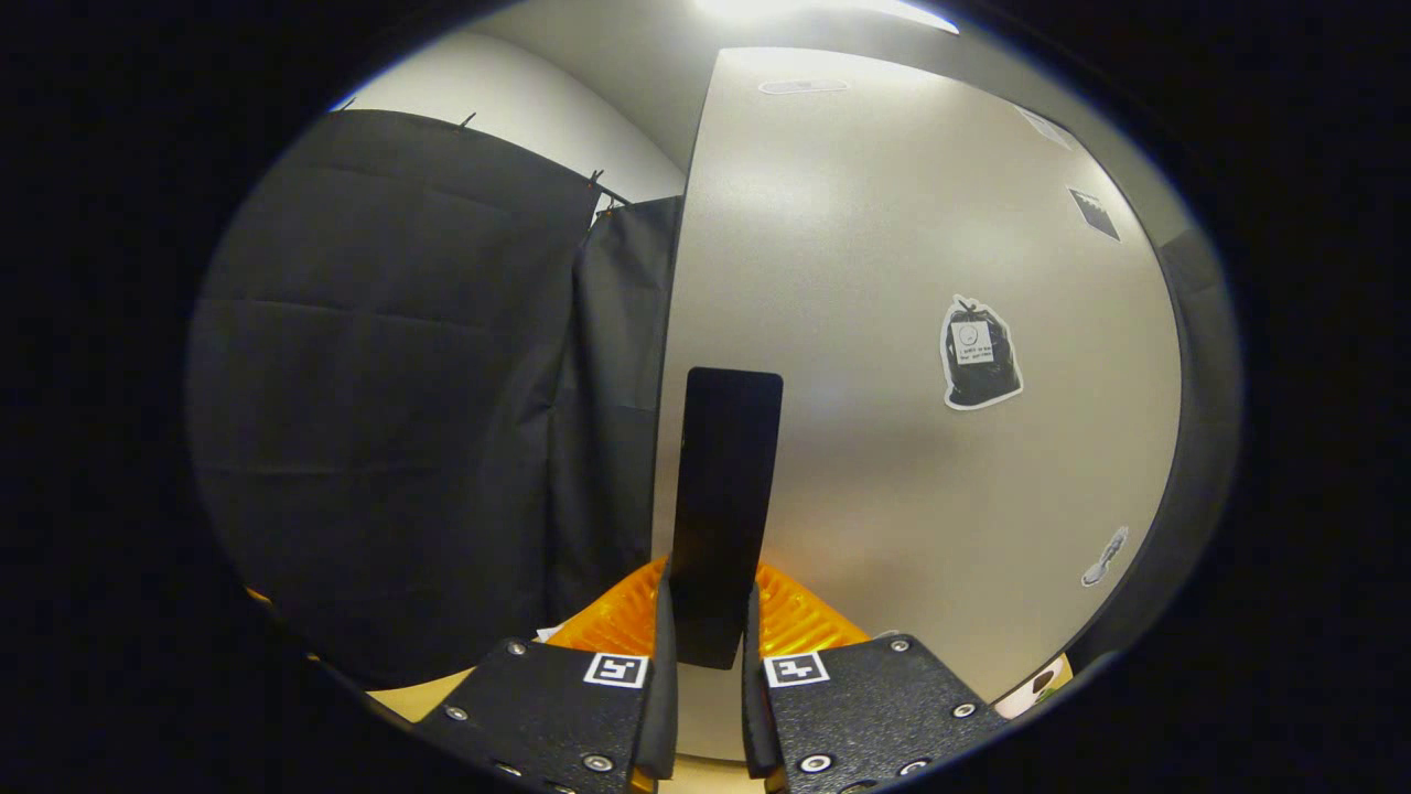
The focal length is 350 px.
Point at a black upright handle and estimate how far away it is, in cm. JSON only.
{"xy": [722, 495], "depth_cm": 11.6}
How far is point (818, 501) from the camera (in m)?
0.14
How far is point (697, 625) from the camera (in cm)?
11.6
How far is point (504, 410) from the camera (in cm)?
72.4
